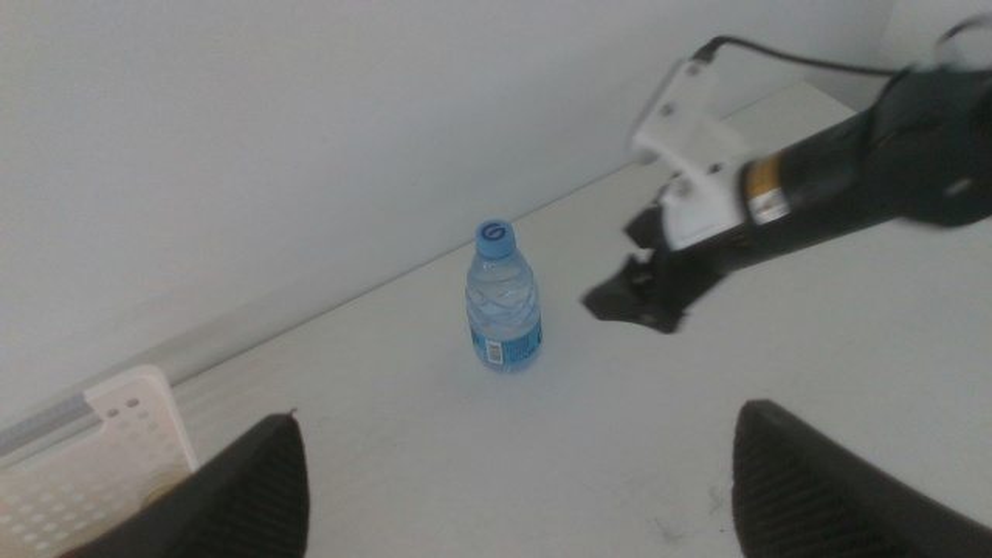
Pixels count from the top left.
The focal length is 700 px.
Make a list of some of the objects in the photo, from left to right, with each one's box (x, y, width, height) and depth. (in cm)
- white plastic basket: [0, 366, 197, 192]; 54.5 cm
- clear plastic water bottle: [465, 220, 77, 152]; 56.9 cm

